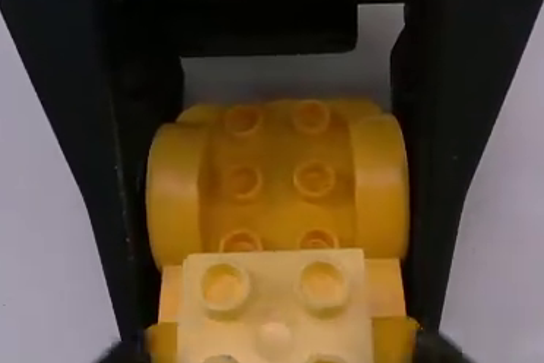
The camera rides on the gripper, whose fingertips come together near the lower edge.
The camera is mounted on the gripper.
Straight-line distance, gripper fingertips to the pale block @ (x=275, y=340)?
Distance is 0.3 inches.
